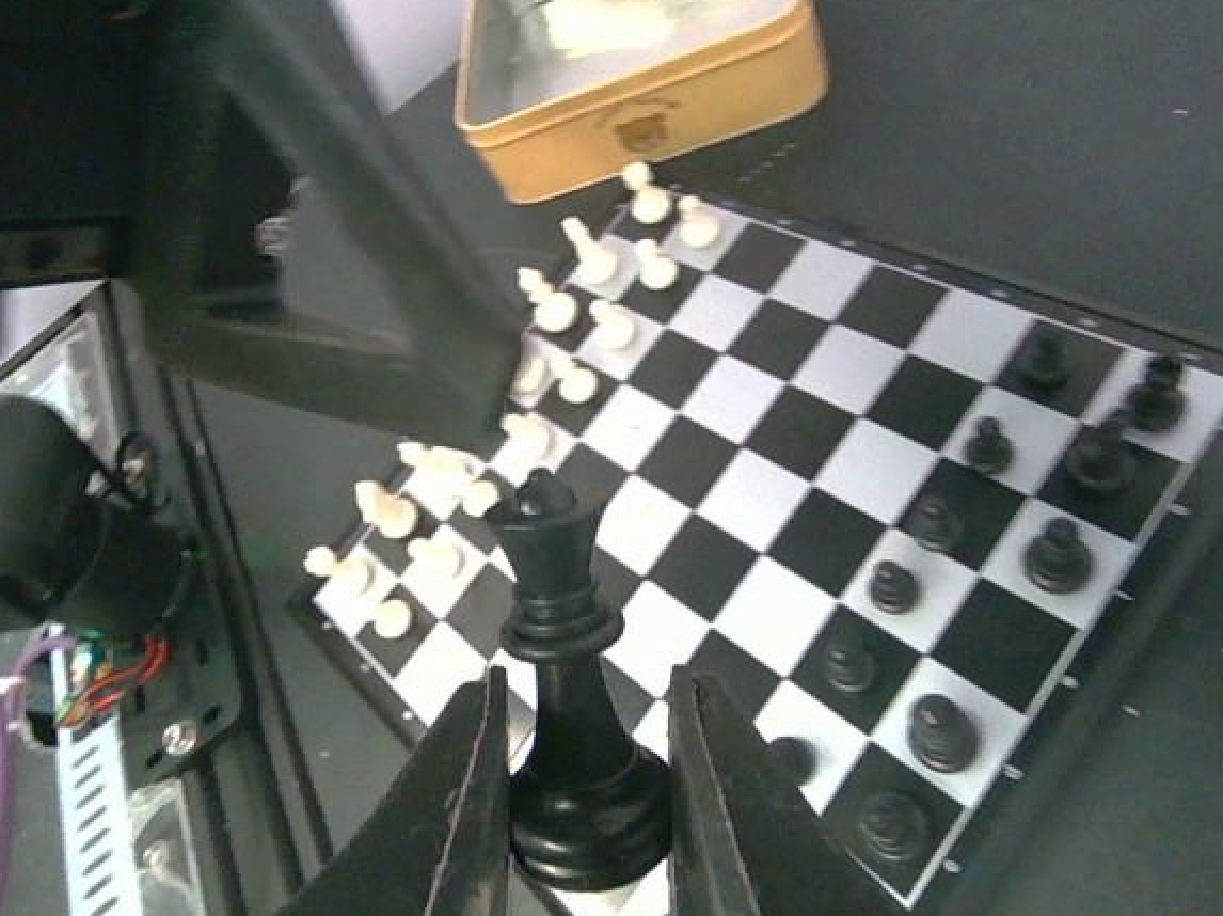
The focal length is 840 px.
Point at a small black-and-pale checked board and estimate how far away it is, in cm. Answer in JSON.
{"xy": [797, 391], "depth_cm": 32.4}
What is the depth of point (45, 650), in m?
0.458
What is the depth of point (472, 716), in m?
0.079
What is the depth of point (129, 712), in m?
0.402
